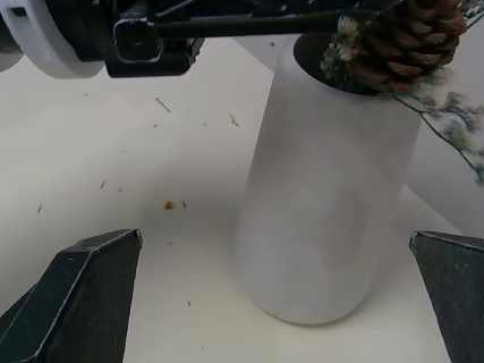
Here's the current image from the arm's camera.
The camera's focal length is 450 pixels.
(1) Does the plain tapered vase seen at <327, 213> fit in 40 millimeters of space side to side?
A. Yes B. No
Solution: B.
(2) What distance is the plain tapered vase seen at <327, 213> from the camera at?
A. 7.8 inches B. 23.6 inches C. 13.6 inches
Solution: A.
